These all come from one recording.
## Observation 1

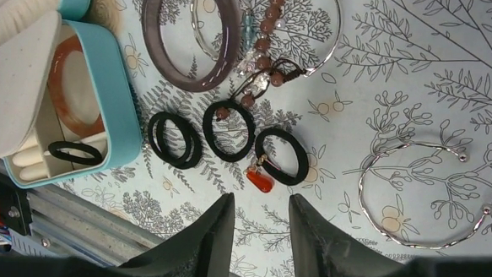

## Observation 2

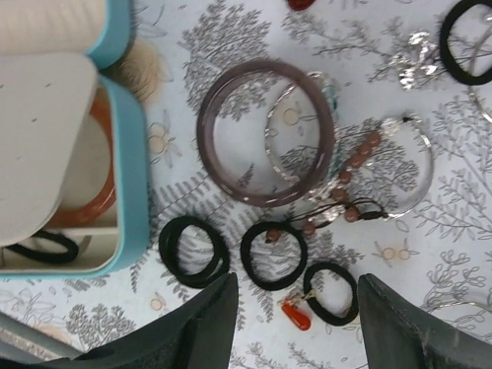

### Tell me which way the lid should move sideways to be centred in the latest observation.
right

